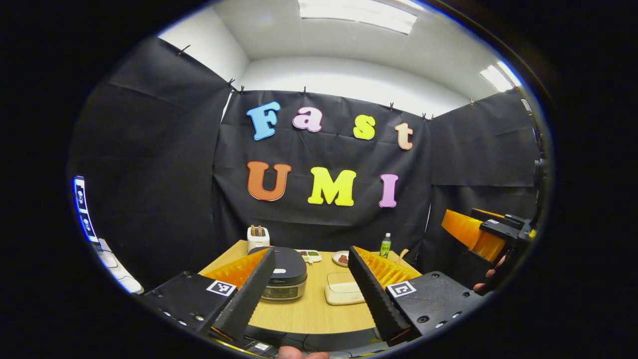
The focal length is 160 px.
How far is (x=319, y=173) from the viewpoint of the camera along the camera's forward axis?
1111mm

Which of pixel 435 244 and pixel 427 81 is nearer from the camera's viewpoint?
pixel 435 244

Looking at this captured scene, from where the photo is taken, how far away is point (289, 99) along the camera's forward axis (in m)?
1.08

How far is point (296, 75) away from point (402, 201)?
1595 mm

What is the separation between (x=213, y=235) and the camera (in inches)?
37.22

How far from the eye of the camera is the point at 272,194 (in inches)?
41.82

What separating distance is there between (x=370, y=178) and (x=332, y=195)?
0.31 meters

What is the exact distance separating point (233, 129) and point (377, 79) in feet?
4.92

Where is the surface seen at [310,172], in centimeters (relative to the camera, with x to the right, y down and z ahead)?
(-6.2, -8.2, 110.4)

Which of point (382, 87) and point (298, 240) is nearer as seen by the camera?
point (298, 240)

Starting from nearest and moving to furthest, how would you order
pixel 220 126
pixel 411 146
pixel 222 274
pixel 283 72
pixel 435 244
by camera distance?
pixel 222 274 < pixel 435 244 < pixel 220 126 < pixel 411 146 < pixel 283 72

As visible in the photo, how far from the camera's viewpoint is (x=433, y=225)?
35.70 inches

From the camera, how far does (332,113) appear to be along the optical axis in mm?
1105

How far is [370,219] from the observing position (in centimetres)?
107.9

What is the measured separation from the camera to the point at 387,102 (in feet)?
3.90

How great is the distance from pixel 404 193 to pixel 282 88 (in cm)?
139.9

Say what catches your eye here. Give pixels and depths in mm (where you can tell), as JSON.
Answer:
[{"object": "small green bottle", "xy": [385, 245], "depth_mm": 812}, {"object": "white chopstick holder", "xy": [258, 238], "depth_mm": 723}, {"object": "dark rice cooker", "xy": [286, 271], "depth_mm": 404}, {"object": "table", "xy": [309, 311]}]

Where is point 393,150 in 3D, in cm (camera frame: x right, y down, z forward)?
(56.1, -27.4, 109.7)
